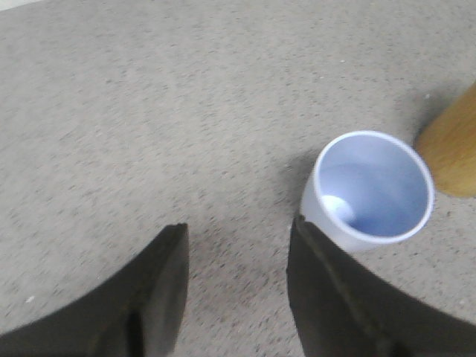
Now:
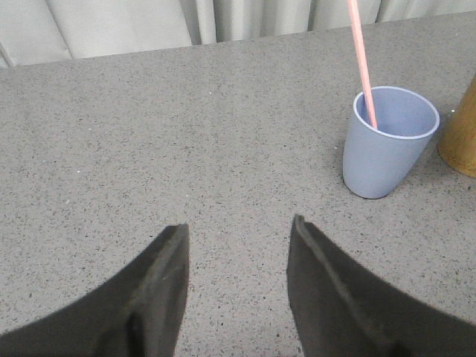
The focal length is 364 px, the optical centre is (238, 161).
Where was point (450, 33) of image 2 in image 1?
out of view
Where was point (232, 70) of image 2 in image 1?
[142, 38]
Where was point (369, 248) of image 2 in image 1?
hidden
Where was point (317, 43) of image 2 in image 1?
out of view
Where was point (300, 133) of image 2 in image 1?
[243, 148]
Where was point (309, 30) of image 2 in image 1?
out of view
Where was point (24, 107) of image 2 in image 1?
out of view
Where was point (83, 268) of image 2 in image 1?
out of view
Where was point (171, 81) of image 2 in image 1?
[54, 68]
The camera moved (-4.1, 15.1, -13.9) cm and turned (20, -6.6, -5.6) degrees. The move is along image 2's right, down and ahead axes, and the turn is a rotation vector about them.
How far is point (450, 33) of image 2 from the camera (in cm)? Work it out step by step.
Same point in image 1: out of view, so can't triangulate
Depth ≈ 66.5 cm
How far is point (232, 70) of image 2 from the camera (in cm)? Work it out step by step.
Same point in image 1: (142, 38)
Lens distortion: small
Corrected for the turn = (142, 38) rotated by (-20, 6.6, 5.6) degrees = (195, 164)
Disparity in y = 164 − 70 = 94 px
Pixels from centre = 164 − 161 = 3 px
Depth = (focal length × move down − pixels from centre × move ahead) / disparity = (364 × 15.1 − 3 × (-13.9)) / 94 = (5496.4 − (-41.7)) / 94 = 5538.1 / 94 = 58.9 cm
